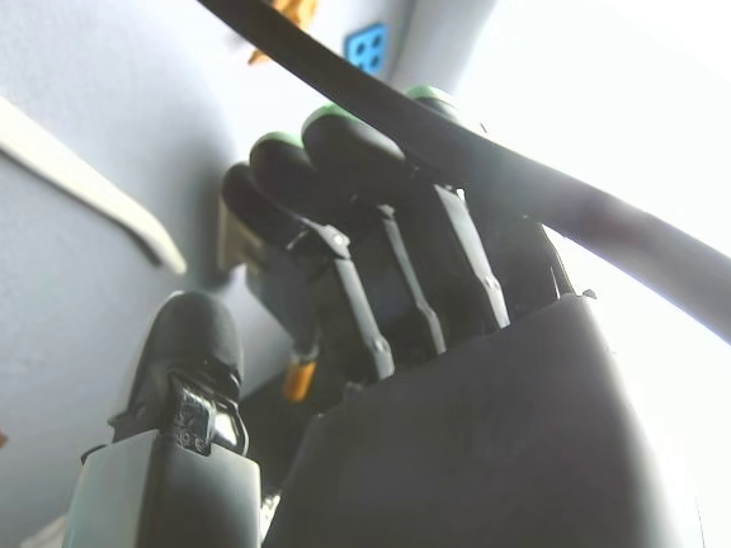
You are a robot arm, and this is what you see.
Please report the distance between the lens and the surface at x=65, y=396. 43.5 cm.
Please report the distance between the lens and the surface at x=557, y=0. 30.7 cm.
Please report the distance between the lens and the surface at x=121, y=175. 30.4 cm.
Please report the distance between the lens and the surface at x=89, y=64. 24.1 cm.
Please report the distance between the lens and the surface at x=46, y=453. 47.9 cm.
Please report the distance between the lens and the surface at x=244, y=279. 51.5 cm.
